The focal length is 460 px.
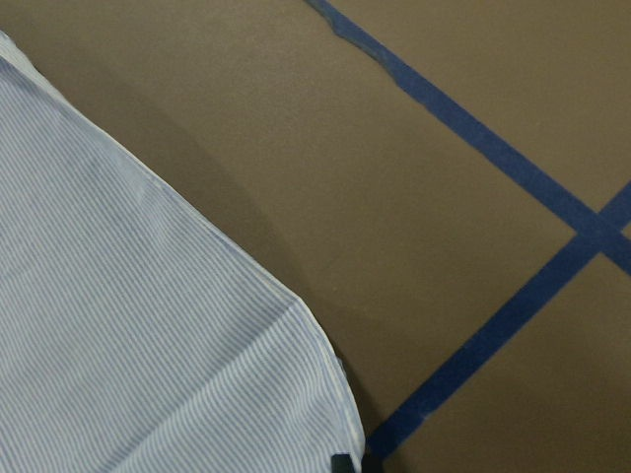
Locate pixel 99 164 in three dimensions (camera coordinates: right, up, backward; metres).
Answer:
(-0.114, 0.037, -0.239)

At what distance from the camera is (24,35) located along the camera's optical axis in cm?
27.1

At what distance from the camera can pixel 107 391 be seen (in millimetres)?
212

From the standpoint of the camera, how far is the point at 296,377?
0.187 meters

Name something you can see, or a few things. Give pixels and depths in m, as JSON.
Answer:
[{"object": "cloth", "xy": [128, 325], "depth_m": 0.216}]

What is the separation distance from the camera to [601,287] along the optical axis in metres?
0.167

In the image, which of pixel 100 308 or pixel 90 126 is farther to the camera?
pixel 90 126

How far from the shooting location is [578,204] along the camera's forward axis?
0.574 feet

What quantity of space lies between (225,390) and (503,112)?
165 mm

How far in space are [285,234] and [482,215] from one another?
0.274ft

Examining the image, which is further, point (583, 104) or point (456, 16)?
point (456, 16)

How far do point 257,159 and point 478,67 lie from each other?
4.15 inches

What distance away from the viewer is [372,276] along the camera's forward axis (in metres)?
0.191

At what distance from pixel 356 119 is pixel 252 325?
0.102 meters

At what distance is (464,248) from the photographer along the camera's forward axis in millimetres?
183

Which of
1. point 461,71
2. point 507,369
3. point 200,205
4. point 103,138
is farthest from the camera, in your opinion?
point 103,138

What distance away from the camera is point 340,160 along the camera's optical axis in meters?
0.204

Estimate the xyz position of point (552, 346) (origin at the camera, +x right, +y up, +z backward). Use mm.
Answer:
(87, -41, -168)
